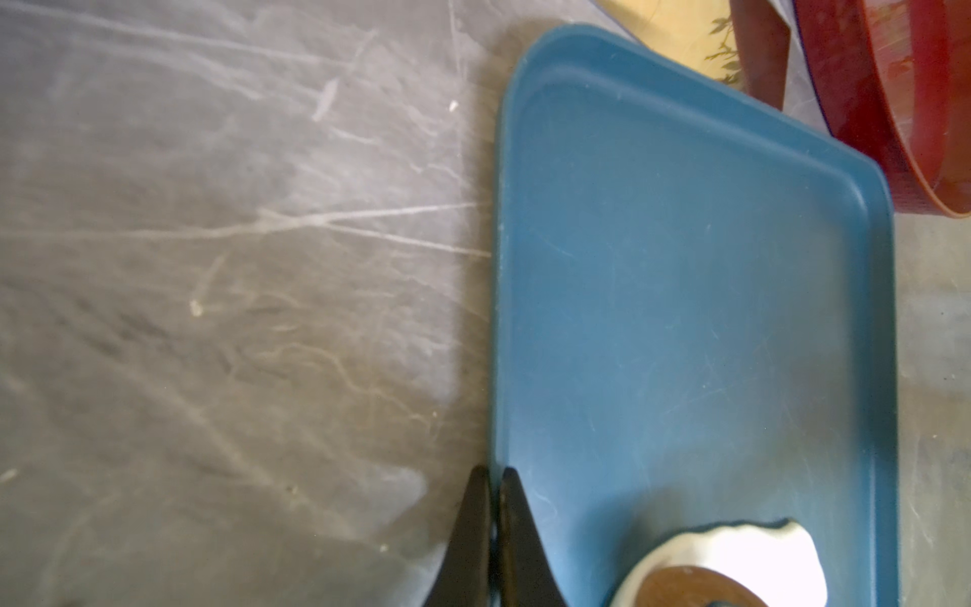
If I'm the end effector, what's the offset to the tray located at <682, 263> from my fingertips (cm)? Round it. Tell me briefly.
Shift 8 centimetres right, 4 centimetres up and 6 centimetres forward.
